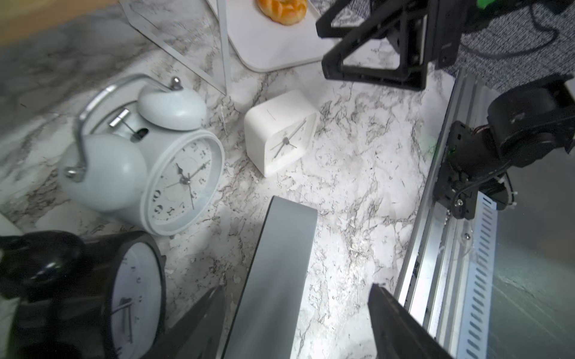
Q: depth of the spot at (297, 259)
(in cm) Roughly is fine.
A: 15
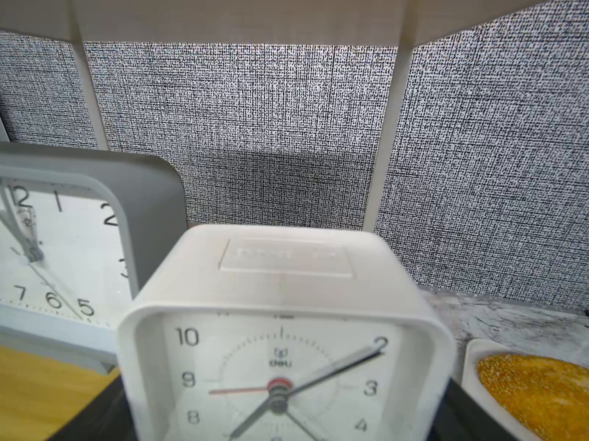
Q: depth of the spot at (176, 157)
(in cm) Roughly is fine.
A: 46
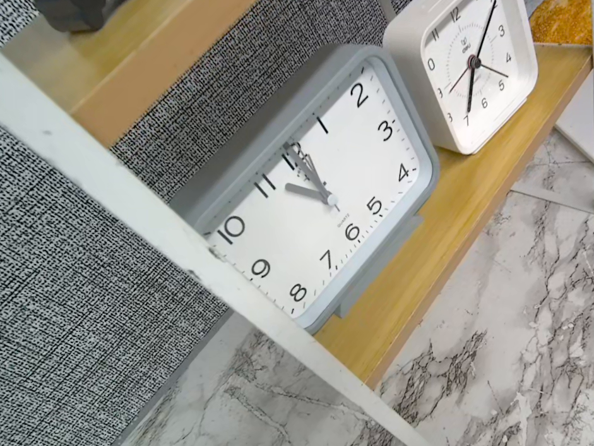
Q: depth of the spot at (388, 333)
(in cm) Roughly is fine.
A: 23
